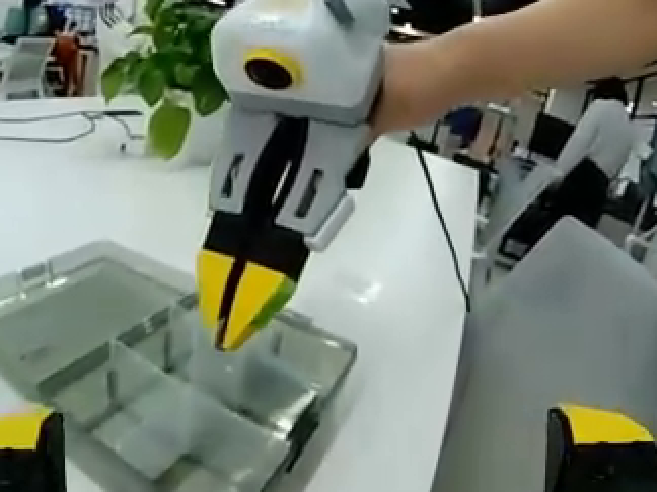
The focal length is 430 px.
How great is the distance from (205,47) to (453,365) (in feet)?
1.946

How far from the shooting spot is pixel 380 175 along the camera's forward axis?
106.0cm

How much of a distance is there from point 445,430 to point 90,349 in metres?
0.249

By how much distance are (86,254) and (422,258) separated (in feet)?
1.454

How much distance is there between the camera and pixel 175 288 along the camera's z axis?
1.016 ft

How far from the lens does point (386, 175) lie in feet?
3.557

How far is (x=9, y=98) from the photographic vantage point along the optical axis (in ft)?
7.049

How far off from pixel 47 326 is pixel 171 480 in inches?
5.00

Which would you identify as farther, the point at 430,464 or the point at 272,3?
the point at 430,464

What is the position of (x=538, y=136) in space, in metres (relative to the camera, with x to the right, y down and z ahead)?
(1.811, -0.915, 3.269)

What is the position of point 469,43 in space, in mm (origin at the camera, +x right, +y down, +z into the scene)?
(94, -131, 247)

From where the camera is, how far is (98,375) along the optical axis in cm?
20.6

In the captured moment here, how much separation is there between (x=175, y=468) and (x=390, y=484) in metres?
0.126

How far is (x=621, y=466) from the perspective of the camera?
68 millimetres

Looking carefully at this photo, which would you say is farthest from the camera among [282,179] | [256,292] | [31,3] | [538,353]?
[31,3]

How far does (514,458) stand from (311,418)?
138mm

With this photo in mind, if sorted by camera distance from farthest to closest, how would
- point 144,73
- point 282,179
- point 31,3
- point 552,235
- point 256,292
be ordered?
1. point 31,3
2. point 144,73
3. point 552,235
4. point 282,179
5. point 256,292

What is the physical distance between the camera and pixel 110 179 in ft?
1.835

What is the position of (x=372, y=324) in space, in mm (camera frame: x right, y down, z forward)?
(42, 75, 400)

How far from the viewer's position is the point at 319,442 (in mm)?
249

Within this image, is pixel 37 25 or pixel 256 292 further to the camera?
pixel 37 25

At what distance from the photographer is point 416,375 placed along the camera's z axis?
34.2 centimetres

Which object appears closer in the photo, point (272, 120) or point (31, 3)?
point (272, 120)
